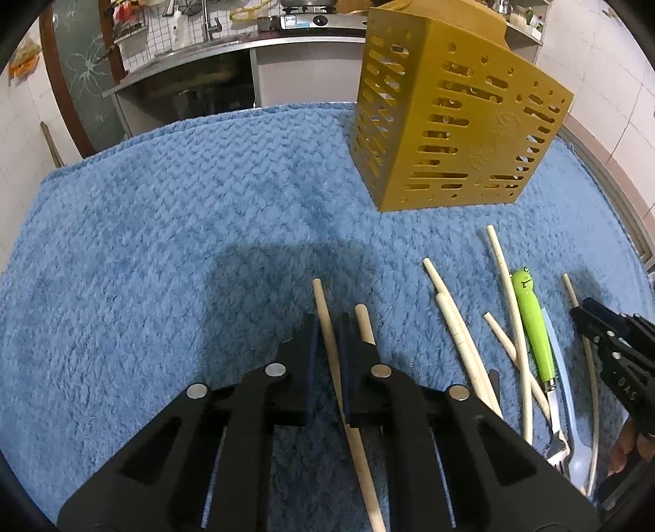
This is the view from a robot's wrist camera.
The blue towel near (164, 229) is how far from the camera? Give it in centimeters. Leave out the unit.
15.2
The yellow caddy near (459, 119) is less than 7 centimetres from camera, true?
no
If I'm looking through this camera, how far away is the surface at (319, 367)? Give it in centimeters. Leave out the unit.
11.4
I want the depth gap: how far behind the surface at (185, 177) is the surface at (184, 77)? Give it in centimeters. Leave out the unit.
48.4
